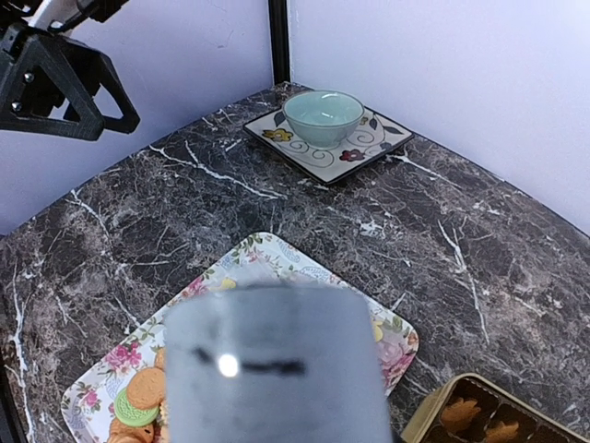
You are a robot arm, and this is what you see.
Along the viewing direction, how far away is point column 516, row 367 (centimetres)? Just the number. 23.7
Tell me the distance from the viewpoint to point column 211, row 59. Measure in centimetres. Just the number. 57.5
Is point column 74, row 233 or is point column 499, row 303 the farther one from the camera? point column 74, row 233
